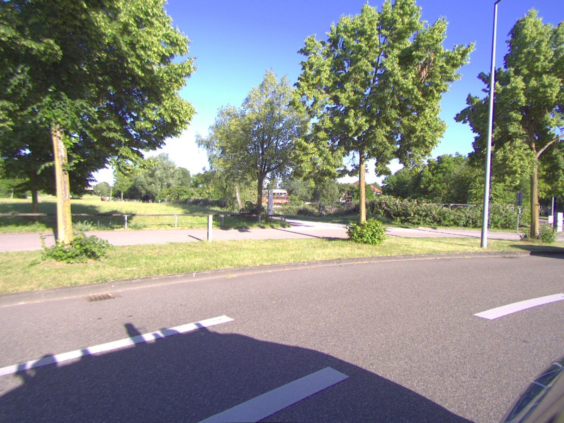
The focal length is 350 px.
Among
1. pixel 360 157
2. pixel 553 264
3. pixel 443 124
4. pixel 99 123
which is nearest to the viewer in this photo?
pixel 99 123

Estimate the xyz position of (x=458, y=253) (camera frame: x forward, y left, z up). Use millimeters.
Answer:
(12084, -5852, -1338)

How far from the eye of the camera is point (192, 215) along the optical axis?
20.2 metres

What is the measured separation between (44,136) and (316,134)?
31.9 feet

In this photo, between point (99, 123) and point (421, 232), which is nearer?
point (99, 123)

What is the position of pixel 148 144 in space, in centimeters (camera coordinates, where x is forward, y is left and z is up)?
(1023, 399, 193)

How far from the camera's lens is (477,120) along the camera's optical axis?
17.9 meters

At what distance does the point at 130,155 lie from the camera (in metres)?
9.68

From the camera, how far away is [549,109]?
18573 millimetres

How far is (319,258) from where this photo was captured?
30.7 feet

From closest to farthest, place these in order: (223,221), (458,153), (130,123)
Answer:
(130,123) < (223,221) < (458,153)

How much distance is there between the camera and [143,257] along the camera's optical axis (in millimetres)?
8472

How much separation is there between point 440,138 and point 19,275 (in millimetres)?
15174

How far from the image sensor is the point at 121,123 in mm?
9686

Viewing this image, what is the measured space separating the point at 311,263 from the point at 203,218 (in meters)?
12.0

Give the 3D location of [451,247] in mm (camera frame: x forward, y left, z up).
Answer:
(13027, -6078, -1238)

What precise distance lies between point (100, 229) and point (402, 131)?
40.1 feet

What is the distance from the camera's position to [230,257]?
29.4 feet

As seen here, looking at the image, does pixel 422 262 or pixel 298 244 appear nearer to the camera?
pixel 422 262

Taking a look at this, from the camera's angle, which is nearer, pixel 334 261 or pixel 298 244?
pixel 334 261

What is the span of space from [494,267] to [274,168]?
14178 millimetres

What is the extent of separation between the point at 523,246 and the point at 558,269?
17.7 feet

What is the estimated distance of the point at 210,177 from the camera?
139 feet
